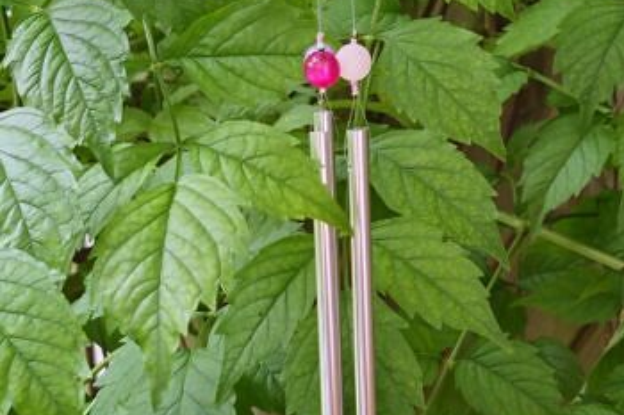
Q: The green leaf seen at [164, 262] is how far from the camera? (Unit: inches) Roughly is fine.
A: 32 in
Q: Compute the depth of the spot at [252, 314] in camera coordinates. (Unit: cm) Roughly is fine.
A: 92 cm
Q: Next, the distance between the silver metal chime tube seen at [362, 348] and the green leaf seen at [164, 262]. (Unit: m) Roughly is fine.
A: 0.11 m
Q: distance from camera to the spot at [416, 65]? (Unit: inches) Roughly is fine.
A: 38 in
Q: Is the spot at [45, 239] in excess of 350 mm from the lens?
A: yep
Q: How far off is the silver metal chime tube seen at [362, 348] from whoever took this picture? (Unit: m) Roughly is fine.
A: 0.85 m
